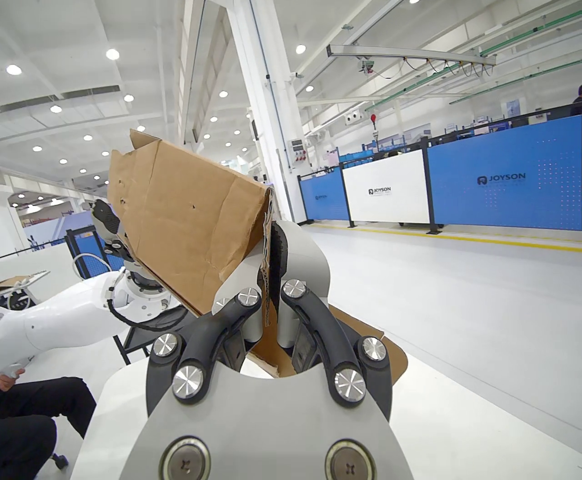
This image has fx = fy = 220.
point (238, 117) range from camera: 5.143 m
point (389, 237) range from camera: 2.851 m
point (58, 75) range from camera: 3.102 m
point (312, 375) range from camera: 0.061 m
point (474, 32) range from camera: 3.230 m
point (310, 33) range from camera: 3.524 m
